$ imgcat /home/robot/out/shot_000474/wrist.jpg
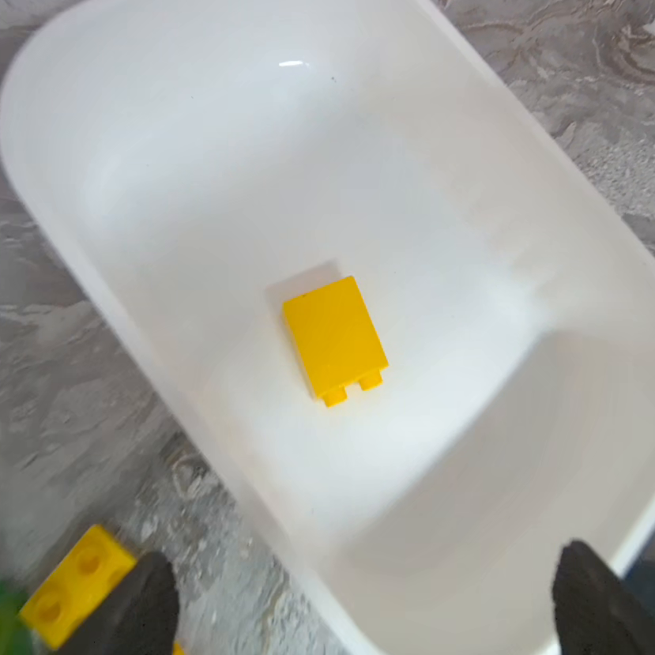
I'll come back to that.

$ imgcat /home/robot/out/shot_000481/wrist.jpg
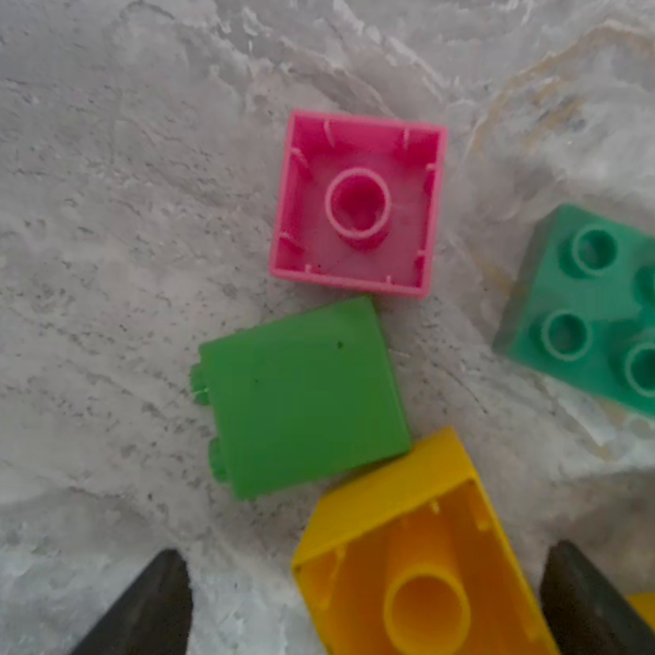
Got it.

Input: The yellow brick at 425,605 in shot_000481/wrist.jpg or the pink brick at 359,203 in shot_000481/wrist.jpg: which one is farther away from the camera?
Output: the pink brick
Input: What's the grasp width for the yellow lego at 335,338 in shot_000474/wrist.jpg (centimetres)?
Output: 3.2 cm
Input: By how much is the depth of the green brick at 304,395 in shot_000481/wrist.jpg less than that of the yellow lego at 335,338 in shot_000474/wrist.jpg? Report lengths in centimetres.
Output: 10.3 cm
